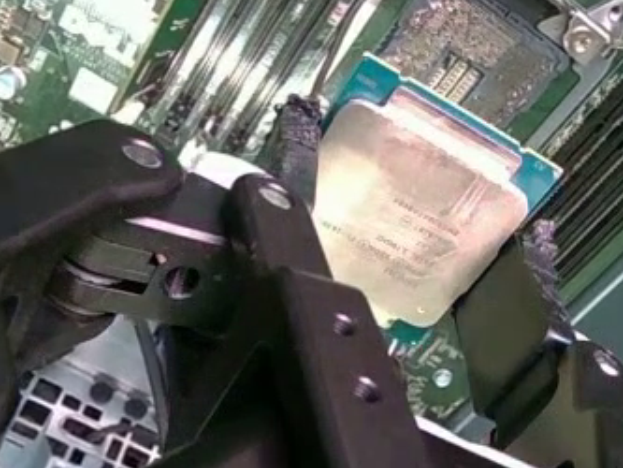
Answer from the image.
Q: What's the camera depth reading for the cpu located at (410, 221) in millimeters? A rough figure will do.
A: Around 145mm.
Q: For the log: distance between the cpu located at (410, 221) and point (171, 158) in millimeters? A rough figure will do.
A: Close to 54mm.
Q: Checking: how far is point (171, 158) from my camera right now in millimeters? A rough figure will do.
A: About 109mm.
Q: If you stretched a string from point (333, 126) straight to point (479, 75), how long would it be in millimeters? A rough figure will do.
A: 112mm
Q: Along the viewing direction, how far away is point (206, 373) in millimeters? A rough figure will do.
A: The depth is 100mm.
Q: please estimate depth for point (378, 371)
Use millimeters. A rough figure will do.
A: Its depth is about 81mm.
